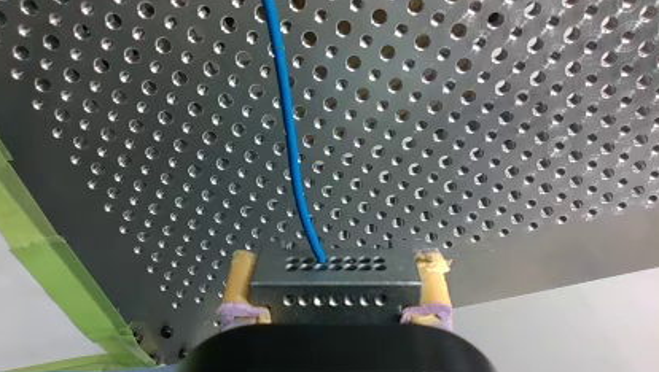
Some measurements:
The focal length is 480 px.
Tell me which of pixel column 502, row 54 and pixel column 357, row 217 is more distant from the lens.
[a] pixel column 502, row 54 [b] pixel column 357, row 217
b
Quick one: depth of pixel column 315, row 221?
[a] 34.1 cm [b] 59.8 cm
a
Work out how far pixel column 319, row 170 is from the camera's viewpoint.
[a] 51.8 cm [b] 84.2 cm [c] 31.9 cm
c
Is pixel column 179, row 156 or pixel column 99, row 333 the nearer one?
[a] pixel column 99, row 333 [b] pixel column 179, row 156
b
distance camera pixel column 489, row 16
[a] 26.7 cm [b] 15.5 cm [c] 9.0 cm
a
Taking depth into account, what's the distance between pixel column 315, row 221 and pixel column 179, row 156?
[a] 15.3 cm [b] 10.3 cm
b
